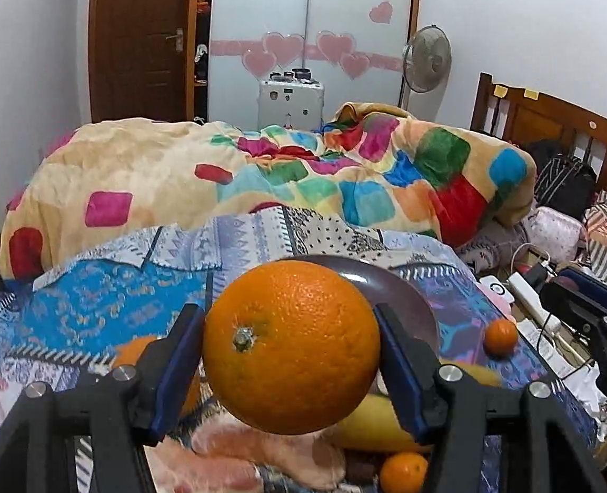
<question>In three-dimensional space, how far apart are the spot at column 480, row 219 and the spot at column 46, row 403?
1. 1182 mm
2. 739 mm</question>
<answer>2.</answer>
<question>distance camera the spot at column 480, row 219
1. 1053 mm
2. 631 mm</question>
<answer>2.</answer>
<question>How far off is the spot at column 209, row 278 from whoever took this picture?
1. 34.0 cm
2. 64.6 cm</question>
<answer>1.</answer>
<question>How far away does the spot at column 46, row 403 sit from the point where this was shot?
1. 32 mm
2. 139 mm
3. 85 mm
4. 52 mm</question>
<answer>4.</answer>
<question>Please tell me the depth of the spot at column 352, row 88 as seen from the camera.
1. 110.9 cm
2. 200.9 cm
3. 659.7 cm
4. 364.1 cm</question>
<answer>2.</answer>
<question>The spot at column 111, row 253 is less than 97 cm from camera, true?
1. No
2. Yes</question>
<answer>2.</answer>
